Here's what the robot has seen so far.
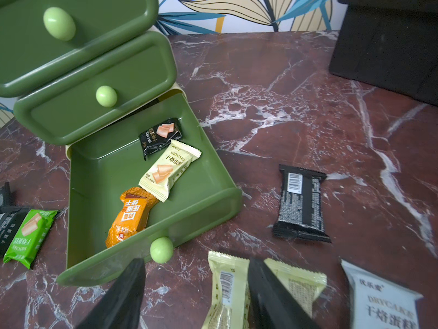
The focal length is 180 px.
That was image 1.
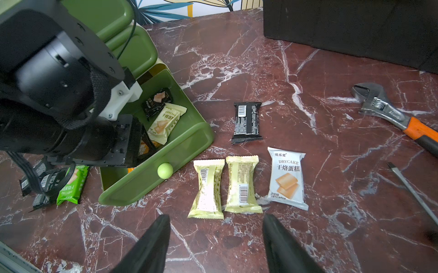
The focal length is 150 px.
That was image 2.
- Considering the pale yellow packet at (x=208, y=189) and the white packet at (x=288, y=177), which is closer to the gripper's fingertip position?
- the pale yellow packet
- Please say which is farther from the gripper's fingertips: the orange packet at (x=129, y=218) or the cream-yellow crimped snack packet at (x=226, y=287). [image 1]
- the orange packet
